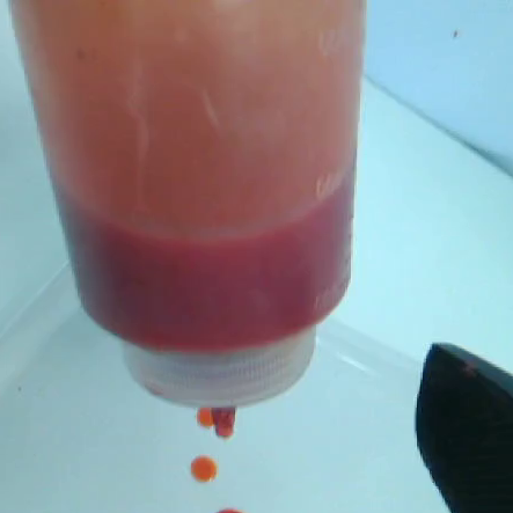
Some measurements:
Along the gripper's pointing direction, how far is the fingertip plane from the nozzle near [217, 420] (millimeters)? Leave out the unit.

114

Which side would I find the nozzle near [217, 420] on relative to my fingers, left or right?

right

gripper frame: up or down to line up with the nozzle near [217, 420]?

down

